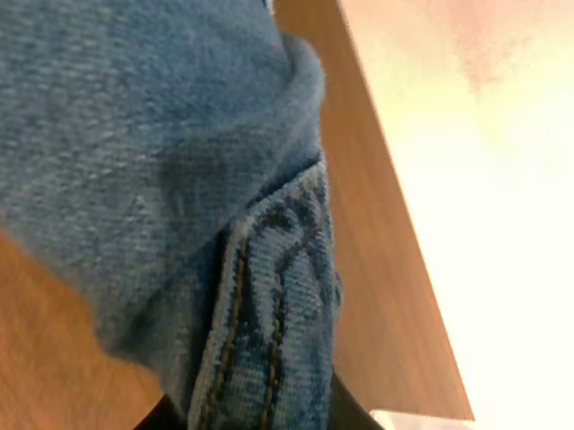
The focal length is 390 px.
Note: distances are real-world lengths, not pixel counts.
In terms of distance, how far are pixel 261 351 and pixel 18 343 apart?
185 mm

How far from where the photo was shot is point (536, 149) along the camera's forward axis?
0.46m

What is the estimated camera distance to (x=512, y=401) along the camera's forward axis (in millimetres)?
626

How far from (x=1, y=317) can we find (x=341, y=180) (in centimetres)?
35.4

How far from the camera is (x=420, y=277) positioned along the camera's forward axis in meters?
0.59

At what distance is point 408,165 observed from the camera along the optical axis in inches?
21.79

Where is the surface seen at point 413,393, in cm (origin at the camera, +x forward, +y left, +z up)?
(52.7, -16.8, -23.9)

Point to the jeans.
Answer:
(156, 169)

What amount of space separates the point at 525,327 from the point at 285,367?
0.61m

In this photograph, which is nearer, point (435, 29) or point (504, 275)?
point (435, 29)

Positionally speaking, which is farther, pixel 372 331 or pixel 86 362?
pixel 372 331

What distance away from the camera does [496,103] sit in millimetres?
460

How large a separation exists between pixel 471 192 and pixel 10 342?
1.691 feet

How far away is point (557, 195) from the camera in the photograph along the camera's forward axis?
0.47 metres

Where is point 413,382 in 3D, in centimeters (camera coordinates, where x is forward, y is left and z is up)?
(53.1, -16.9, -22.6)

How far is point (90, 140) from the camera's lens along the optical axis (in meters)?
0.07

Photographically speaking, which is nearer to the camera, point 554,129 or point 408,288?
point 554,129

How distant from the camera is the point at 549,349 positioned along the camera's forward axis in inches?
21.82
